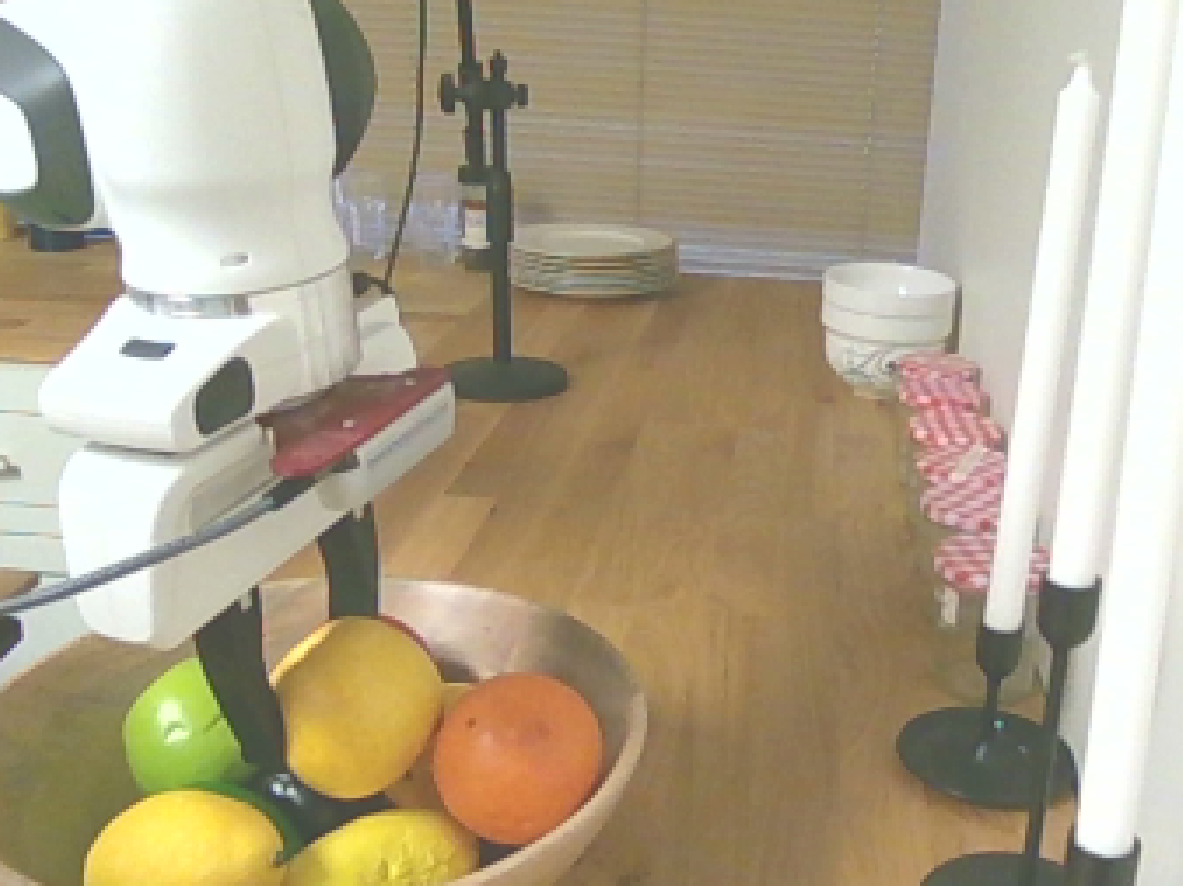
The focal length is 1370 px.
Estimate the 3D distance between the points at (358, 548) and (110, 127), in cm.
22.4
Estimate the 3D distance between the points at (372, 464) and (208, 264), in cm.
14.4
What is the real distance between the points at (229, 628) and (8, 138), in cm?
20.9
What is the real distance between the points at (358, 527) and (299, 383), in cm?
11.8
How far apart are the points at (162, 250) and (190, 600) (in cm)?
13.4
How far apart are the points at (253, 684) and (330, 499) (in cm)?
8.5
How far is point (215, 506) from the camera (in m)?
0.54
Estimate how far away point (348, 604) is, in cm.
64.5
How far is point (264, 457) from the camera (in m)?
0.56
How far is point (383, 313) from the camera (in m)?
0.65
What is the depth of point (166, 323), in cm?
52.0
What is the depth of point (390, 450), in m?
0.64
